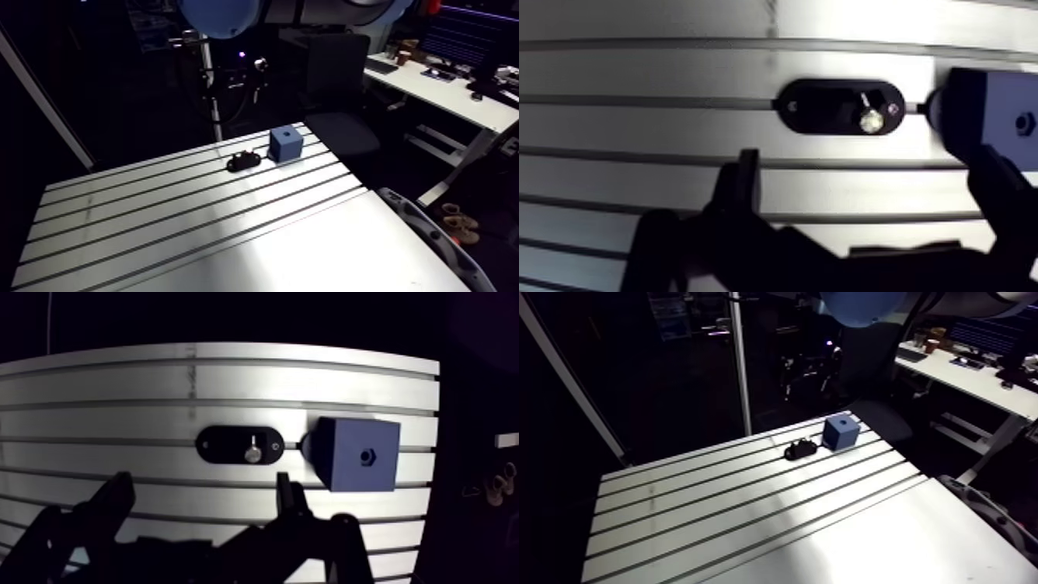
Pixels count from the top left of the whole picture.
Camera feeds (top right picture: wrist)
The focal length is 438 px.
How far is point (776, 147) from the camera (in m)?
0.364
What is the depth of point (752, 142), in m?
0.364
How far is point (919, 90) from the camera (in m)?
0.358
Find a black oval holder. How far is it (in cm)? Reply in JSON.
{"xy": [822, 104], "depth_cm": 34.8}
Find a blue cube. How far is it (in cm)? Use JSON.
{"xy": [1003, 116], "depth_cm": 29.0}
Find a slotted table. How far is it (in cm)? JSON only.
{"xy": [595, 39], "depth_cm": 35.3}
